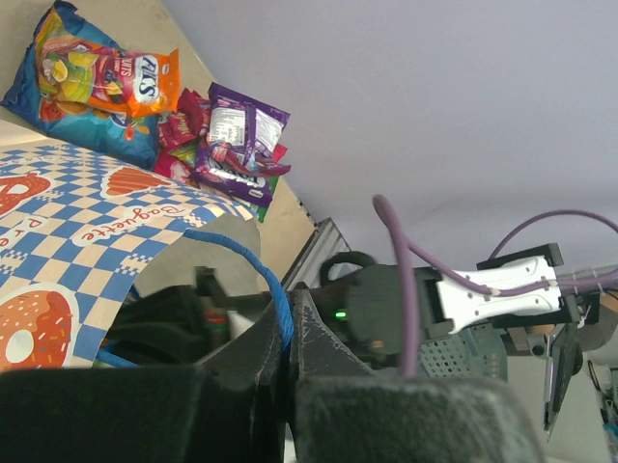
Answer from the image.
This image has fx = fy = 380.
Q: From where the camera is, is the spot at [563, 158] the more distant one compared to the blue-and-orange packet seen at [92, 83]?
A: Yep.
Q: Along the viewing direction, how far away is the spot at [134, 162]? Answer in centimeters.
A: Its depth is about 50.5 cm.
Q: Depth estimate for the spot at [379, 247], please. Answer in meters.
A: The camera is 0.872 m from the spot at [379, 247].
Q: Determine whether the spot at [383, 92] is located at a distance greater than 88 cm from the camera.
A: Nope.
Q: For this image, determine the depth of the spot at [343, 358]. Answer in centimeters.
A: Maybe 8.1 cm.
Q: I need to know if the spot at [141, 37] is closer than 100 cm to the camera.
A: Yep.
